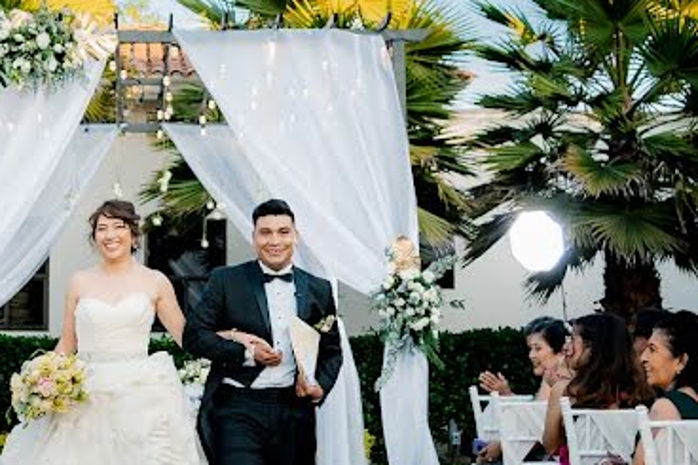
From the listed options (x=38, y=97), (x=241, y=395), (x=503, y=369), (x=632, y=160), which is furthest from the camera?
(x=503, y=369)

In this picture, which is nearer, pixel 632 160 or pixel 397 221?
pixel 397 221

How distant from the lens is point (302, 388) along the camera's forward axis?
525 centimetres

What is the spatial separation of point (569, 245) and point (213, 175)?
14.4ft

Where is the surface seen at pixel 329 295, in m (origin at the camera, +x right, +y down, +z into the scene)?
(-0.10, 0.30, 5.58)

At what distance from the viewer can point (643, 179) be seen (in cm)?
1104

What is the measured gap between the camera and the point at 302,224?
830 cm

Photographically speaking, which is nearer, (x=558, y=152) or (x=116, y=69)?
(x=116, y=69)

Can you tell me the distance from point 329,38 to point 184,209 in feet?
16.0

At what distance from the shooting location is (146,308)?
572cm

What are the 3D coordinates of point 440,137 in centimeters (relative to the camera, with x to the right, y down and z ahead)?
(100, -106, 1324)

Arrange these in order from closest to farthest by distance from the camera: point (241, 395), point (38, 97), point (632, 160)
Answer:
point (241, 395)
point (38, 97)
point (632, 160)

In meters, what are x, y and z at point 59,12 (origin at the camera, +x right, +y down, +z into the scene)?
(-2.03, -1.55, 7.95)

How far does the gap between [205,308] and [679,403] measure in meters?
2.06

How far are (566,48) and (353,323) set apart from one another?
16.0 feet

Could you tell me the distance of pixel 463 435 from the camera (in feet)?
43.2

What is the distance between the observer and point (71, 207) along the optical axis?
8983mm

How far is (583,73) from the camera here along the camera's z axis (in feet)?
38.2

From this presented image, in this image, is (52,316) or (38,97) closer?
(38,97)

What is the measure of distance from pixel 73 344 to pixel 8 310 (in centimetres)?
1039

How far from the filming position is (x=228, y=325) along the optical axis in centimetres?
537

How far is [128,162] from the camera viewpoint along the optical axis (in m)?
14.6

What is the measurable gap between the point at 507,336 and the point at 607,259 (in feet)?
7.54
